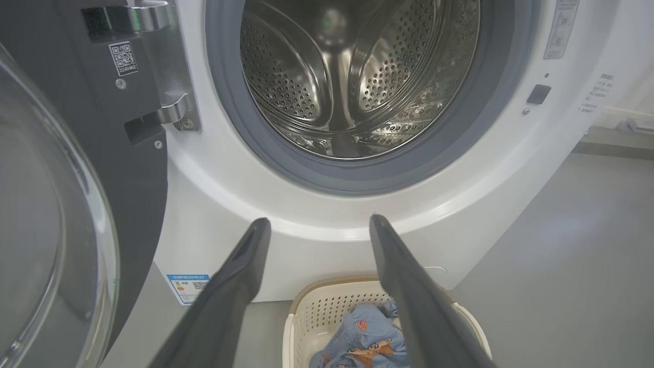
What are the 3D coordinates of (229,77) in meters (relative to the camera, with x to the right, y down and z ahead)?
(-0.087, -0.090, 0.226)

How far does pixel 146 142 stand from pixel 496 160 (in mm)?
405

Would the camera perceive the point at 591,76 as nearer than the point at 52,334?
No

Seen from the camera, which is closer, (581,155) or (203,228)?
(203,228)

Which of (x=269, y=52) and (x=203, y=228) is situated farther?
(x=269, y=52)

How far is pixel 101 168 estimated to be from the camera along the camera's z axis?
0.522 ft

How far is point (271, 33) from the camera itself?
47.9 centimetres

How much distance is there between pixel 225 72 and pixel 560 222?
107.6 centimetres

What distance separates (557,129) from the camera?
0.303 meters

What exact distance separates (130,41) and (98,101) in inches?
1.91

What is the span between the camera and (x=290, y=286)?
467 mm

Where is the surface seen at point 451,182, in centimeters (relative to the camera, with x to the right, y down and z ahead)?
(18.2, 0.7, 36.8)

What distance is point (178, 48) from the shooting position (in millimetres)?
202

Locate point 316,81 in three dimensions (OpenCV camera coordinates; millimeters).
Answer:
(-23, -216, 565)

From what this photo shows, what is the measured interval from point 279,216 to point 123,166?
0.684 feet

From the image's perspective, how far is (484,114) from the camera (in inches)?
11.68

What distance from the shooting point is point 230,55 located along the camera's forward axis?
0.707 feet

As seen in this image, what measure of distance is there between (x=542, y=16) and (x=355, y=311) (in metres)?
0.462

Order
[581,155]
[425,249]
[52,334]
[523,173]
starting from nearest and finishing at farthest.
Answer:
[52,334], [523,173], [425,249], [581,155]

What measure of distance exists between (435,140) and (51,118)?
0.363m

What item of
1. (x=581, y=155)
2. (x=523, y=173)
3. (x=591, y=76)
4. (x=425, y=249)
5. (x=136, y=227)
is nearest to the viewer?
(x=136, y=227)

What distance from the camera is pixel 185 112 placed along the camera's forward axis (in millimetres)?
233

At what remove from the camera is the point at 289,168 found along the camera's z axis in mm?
305
